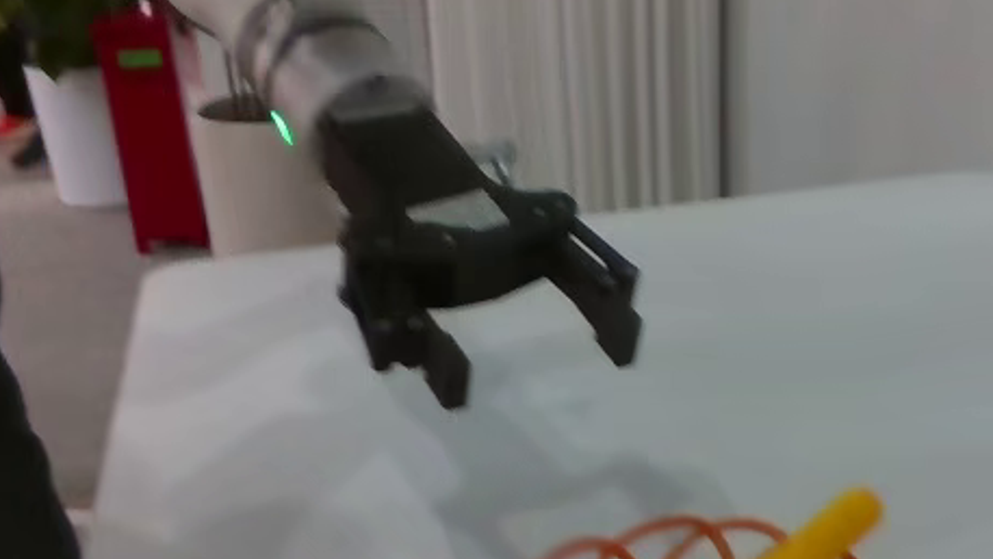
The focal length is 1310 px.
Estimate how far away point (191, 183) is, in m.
3.276
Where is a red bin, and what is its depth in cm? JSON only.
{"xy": [133, 37], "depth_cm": 310.2}
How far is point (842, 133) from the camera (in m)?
1.413
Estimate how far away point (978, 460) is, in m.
0.576
